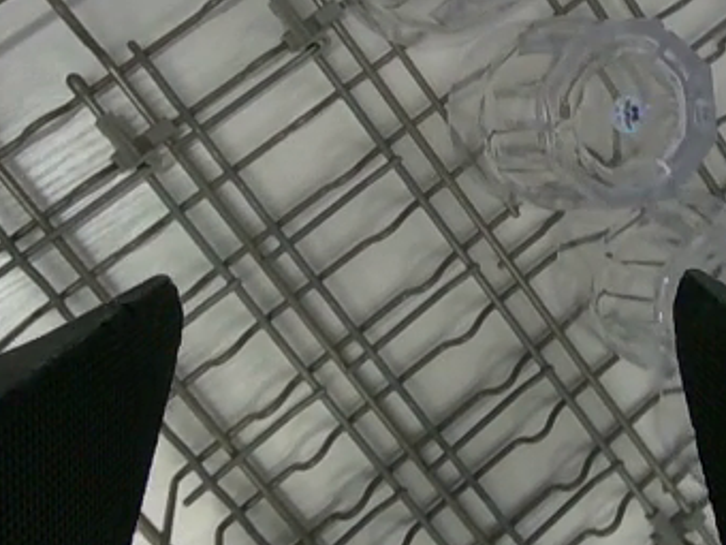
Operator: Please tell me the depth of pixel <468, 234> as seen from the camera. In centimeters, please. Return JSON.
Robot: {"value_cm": 36.7}
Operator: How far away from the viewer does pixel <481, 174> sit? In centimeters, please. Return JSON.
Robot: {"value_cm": 36.4}
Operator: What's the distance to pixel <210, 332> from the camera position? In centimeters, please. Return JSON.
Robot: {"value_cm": 35.3}
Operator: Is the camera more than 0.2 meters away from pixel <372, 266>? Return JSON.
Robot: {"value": true}
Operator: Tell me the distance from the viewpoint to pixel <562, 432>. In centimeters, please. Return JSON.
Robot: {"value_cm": 38.7}
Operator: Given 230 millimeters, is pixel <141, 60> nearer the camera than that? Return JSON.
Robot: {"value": false}
